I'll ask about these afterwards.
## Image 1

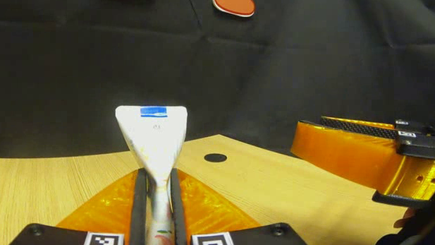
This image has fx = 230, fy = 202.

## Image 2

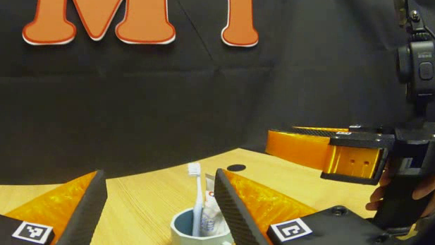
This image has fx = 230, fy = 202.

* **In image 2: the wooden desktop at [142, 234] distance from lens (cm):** 40.0
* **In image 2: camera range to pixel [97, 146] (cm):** 50.9
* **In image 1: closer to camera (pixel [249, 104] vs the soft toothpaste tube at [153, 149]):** soft toothpaste tube at [153, 149]
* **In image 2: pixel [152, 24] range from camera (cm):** 48.9
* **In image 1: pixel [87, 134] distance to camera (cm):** 44.3
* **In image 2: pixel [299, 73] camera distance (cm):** 74.9
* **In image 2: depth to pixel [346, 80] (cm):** 75.1
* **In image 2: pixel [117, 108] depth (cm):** 50.8
